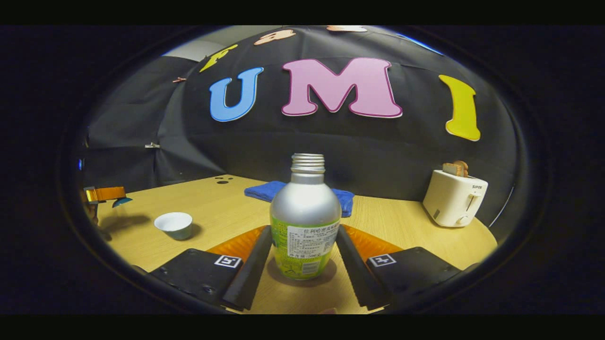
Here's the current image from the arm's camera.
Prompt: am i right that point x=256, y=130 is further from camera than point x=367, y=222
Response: Yes

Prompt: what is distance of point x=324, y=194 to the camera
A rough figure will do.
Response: About 12 centimetres

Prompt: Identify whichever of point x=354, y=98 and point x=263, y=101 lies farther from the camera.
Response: Point x=263, y=101

